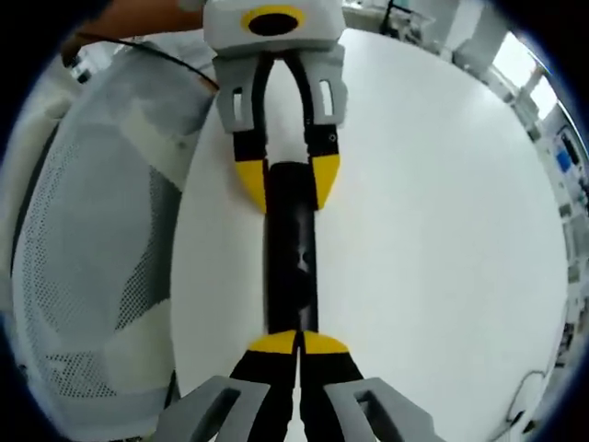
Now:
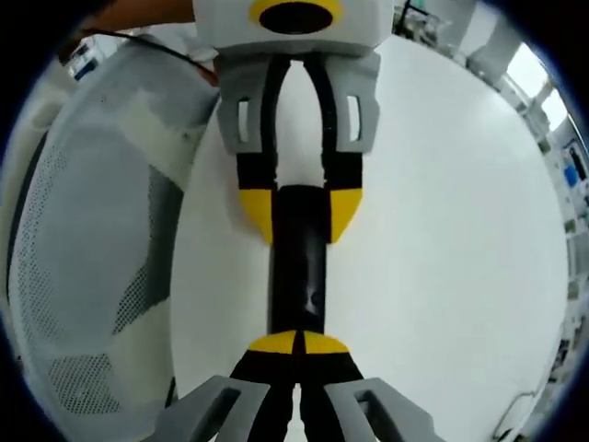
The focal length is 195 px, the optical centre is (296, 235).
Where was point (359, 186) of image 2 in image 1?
[336, 152]
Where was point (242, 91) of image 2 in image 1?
[236, 83]
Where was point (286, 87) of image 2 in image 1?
[274, 86]
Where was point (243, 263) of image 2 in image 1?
[239, 233]
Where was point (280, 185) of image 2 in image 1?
[270, 162]
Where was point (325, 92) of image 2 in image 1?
[301, 79]
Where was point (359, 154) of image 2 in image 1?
[333, 125]
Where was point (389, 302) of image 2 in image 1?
[380, 263]
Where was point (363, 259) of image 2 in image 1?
[350, 223]
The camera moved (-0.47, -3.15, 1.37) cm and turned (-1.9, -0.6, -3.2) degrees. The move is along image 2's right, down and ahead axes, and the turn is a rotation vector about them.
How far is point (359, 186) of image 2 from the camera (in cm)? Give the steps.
In image 1: (336, 152)
Lens distortion: too large to triangulate
Estimated depth ~ 11.1 cm
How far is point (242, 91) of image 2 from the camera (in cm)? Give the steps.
In image 1: (236, 83)
Lens distortion: too large to triangulate
Estimated depth ~ 8.2 cm
